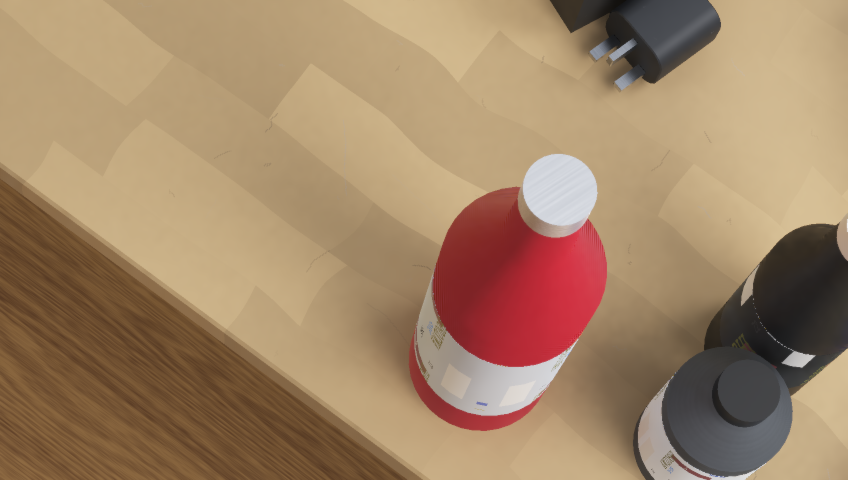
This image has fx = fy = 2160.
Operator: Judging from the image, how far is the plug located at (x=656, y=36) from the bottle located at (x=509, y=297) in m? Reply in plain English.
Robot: About 0.284 m, straight-line.
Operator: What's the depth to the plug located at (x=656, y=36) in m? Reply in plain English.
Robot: Roughly 1.169 m.
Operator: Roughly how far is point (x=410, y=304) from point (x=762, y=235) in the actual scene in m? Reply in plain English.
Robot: Approximately 0.198 m.
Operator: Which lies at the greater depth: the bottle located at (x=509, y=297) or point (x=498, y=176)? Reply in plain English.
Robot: Point (x=498, y=176) sits farther back.
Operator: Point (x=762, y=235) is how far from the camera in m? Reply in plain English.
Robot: The depth is 1.183 m.
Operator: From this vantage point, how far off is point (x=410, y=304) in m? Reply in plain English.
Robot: Close to 1.155 m.
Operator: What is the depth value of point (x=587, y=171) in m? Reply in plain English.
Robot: 0.865 m.
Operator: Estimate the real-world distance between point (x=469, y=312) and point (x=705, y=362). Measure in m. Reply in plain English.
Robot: My estimate is 0.153 m.
